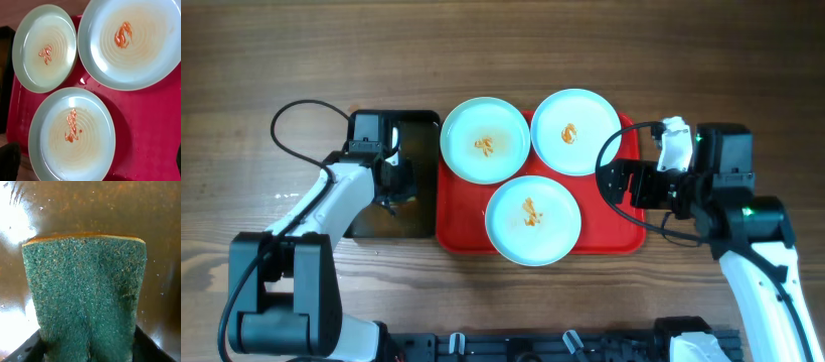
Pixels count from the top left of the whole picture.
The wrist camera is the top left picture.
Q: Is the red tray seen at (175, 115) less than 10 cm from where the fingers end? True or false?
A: false
